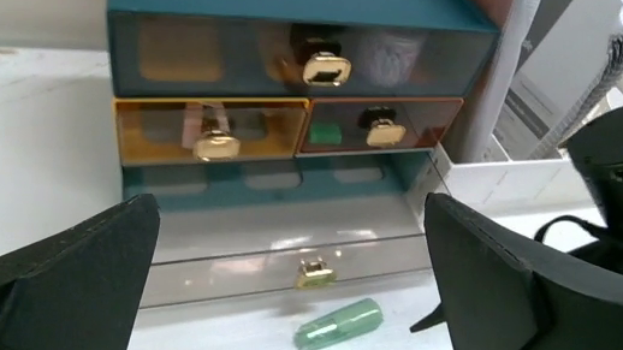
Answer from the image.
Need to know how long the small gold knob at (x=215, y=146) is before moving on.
The maximum extent of the small gold knob at (x=215, y=146) is roughly 3.8cm.
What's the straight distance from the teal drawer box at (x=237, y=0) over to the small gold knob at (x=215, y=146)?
A string stretched from the teal drawer box at (x=237, y=0) to the small gold knob at (x=215, y=146) would measure 11.9cm.
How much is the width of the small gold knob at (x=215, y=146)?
To fit around the small gold knob at (x=215, y=146), the fingers should spread 2.6cm.
